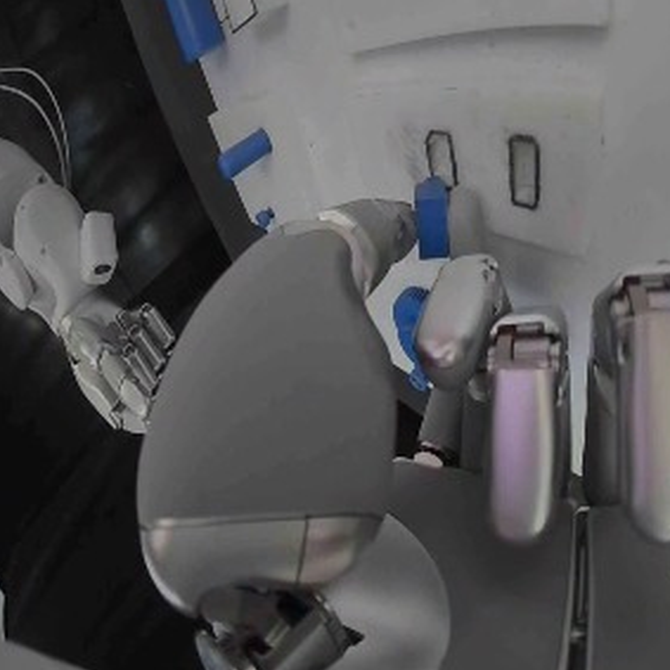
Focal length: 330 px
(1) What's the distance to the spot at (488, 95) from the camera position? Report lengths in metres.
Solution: 0.086 metres
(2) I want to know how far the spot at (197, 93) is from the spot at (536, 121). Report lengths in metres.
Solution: 0.357 metres
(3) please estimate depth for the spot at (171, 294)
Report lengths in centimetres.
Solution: 124.4 centimetres
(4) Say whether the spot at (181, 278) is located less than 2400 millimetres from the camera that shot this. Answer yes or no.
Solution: yes
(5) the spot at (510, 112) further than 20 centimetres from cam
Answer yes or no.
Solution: no
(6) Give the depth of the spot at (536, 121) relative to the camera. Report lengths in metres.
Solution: 0.079 metres
